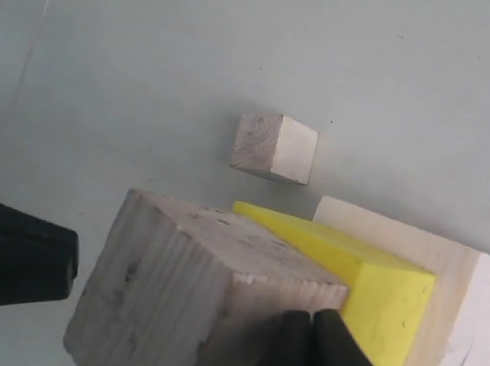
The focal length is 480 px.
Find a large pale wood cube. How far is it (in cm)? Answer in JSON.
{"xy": [189, 286], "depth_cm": 11.0}
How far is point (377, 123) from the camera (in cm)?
30.8
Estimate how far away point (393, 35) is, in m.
0.312
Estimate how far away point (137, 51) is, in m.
0.499
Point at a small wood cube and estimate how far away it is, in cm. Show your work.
Location: (274, 145)
Endpoints: (236, 137), (313, 155)
Span in the image = sqrt((313 - 236)^2 + (155 - 137)^2) = 79 px
Real span ≈ 5.4 cm
Depth = focal length * real span / span in the image = 480 * 5.4 / 79 = 32.8 cm
